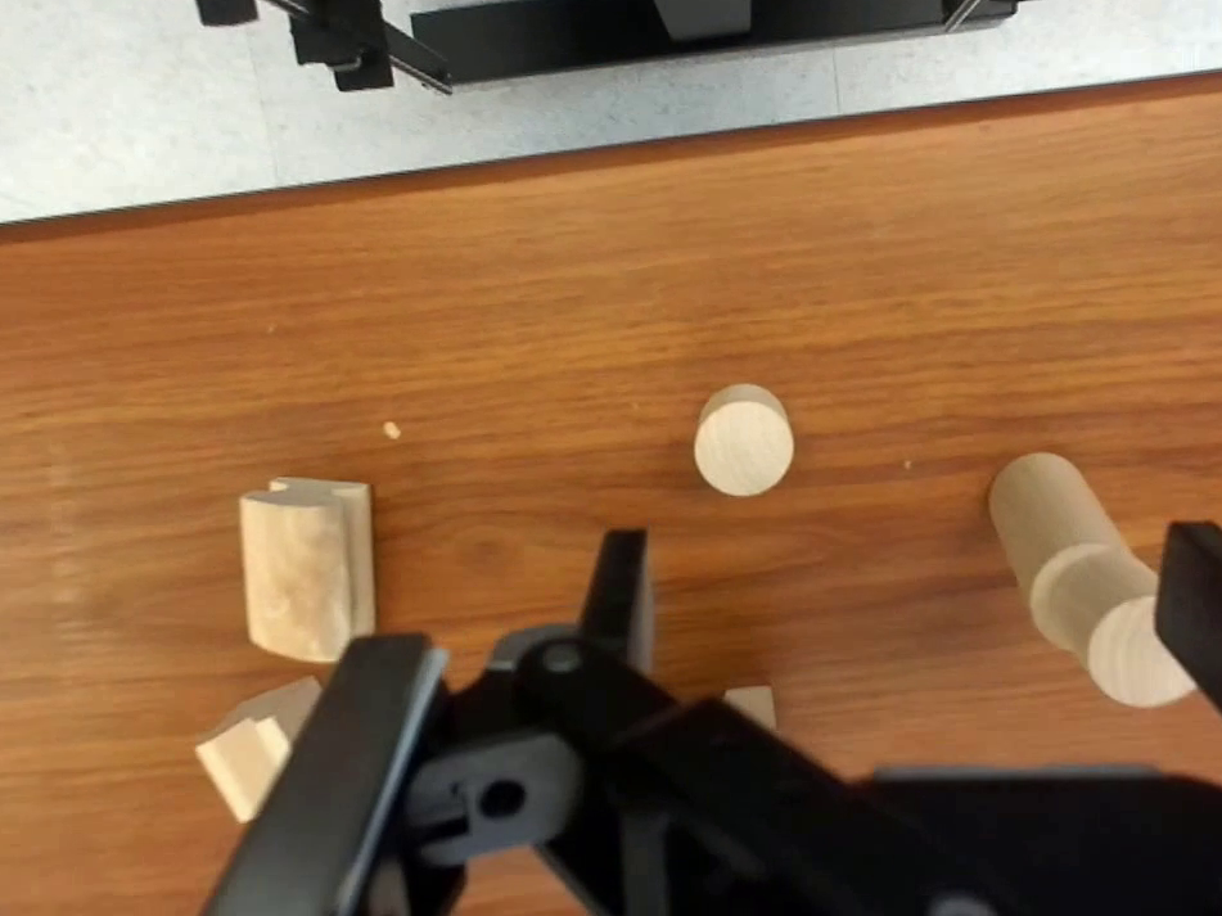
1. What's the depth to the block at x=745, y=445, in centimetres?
The camera is 27.5 centimetres from the block at x=745, y=445.
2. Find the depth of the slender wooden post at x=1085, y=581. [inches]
I'd estimate 9.4 inches.
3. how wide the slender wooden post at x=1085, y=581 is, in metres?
Just about 0.032 metres.
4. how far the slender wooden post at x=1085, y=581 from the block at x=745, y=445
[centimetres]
approx 10.0 centimetres
